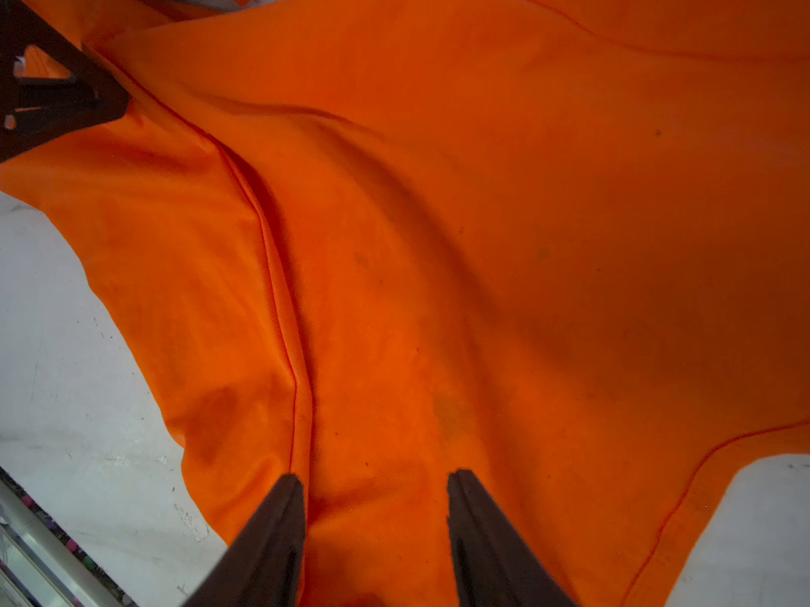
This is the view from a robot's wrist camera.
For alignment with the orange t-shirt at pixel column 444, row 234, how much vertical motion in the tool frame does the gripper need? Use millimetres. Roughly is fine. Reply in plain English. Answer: Looking through the wrist camera, the vertical separation between the gripper's forward line and the orange t-shirt at pixel column 444, row 234 is 34mm up.
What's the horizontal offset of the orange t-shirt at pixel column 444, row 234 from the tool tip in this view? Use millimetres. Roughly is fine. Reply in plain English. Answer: The left/right gap between the gripper fingers and the orange t-shirt at pixel column 444, row 234 measures 36mm to the right.
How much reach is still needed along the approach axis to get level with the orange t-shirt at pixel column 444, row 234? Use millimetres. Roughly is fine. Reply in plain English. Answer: The remaining forward travel before the fingers are even with the orange t-shirt at pixel column 444, row 234 is 113mm.
